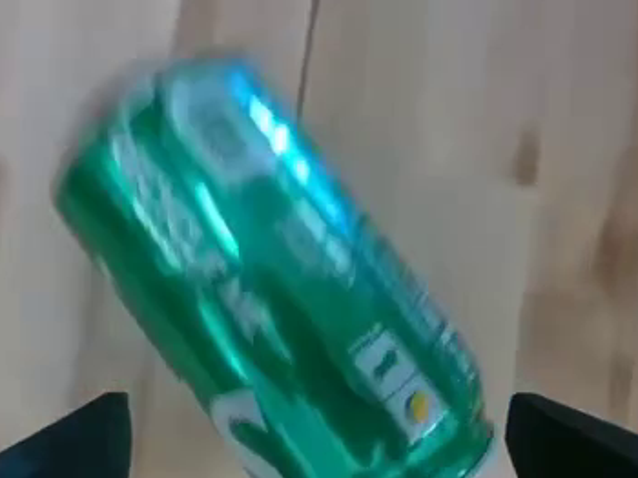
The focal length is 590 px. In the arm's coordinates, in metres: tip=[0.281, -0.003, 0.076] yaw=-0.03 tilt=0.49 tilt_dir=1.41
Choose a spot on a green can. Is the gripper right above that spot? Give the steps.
Green can: pixel (285, 311)
Where the gripper would land: (321, 421)
Offset right in the picture ~ -0.009 m
Offset up in the picture ~ 0.024 m
Picture right, in the arm's axes = (cos(yaw), sin(yaw)) = (cos(-0.03), sin(-0.03)) = (1.000, -0.030)
Picture up, in the arm's axes = (-sin(yaw), cos(yaw)) = (0.030, 1.000)
Move = offset right * picture right + offset up * picture up = -0.009 * (1.000, -0.030) + 0.024 * (0.030, 1.000) = (-0.008, 0.024) m
Goal = tip + move = (0.281, -0.003) + (-0.008, 0.024) = (0.273, 0.021) m
Distance to move = sqrt((-0.008)**2 + 0.024**2) = 0.025 m
Lined up (within 0.02 m)? 0.025 >= 0.02, so no
